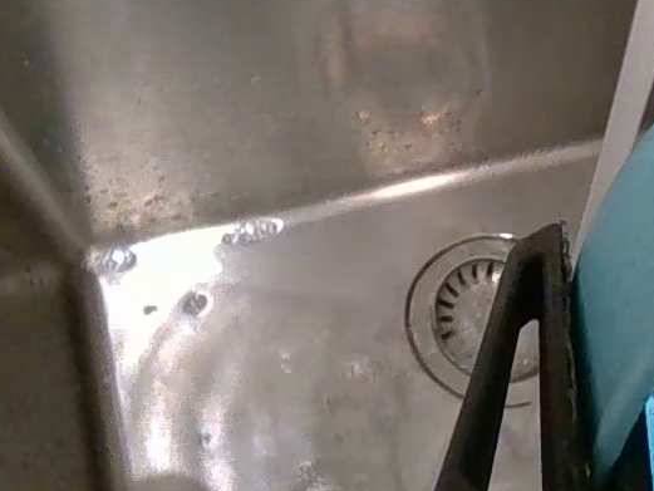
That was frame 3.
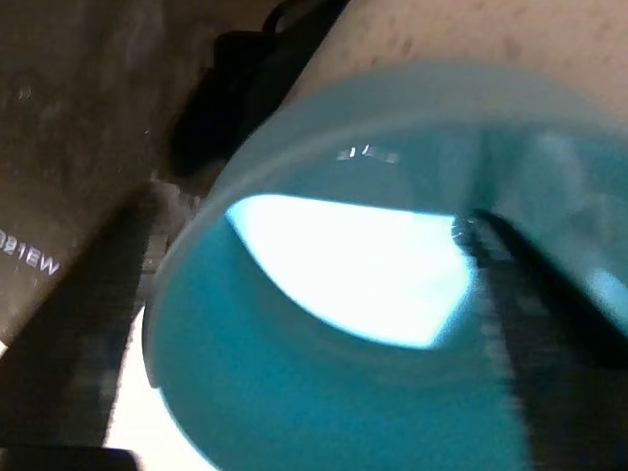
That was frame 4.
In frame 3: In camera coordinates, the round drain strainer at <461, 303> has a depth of 49.0 centimeters.
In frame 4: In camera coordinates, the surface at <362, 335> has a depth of 15.6 centimeters.
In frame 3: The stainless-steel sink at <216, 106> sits 45.1 centimeters from the camera.
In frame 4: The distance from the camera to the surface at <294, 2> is 11.6 centimeters.
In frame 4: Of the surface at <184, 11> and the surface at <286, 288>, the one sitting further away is the surface at <286, 288>.
